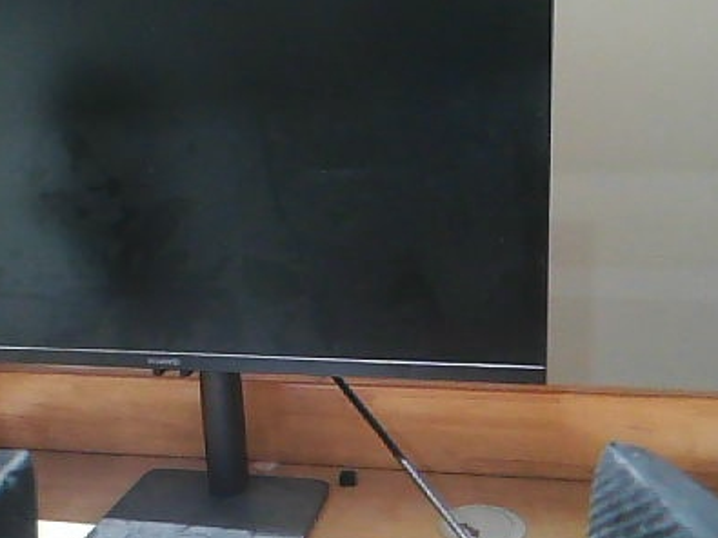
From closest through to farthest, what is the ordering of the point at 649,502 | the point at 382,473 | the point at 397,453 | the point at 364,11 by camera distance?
the point at 649,502
the point at 364,11
the point at 397,453
the point at 382,473

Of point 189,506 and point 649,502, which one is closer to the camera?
point 649,502

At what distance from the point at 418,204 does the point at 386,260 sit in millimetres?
45

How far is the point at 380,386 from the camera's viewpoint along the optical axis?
0.822 metres

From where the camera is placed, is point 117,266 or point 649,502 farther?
point 117,266

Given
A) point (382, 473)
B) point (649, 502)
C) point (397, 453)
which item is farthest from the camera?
point (382, 473)

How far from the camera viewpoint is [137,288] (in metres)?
0.650

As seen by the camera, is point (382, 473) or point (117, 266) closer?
point (117, 266)

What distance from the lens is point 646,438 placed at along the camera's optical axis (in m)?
0.793

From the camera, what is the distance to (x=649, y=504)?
104 mm

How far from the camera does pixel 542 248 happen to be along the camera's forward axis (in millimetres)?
589

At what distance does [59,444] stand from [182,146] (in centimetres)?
41.9

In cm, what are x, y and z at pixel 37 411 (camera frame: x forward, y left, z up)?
(88.6, 32.5, -14.5)

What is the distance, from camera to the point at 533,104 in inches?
22.59

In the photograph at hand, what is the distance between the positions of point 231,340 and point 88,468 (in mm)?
307

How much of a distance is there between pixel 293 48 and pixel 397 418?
0.378 m

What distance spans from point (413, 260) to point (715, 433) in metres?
0.353

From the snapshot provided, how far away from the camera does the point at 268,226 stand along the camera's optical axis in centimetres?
62.1

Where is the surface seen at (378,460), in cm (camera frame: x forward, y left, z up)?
(83.7, -1.9, -18.1)

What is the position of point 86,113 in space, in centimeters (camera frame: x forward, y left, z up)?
(63.1, 19.5, 11.1)

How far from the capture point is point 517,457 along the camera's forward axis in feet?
2.680

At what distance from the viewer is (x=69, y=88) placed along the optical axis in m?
0.630

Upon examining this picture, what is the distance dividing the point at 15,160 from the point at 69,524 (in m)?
0.312
